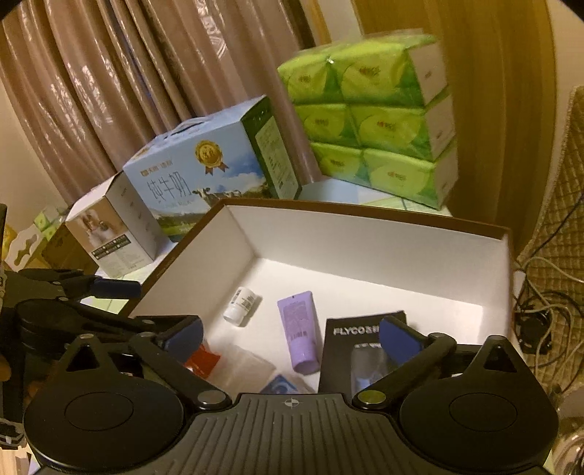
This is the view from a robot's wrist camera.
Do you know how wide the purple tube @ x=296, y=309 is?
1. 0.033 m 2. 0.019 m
1

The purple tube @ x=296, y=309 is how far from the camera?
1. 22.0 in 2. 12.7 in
2

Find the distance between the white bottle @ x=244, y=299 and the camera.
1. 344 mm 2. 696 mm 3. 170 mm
1

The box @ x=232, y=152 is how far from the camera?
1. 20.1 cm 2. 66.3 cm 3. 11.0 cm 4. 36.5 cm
4

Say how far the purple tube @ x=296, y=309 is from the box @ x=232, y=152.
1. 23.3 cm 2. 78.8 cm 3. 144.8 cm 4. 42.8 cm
1

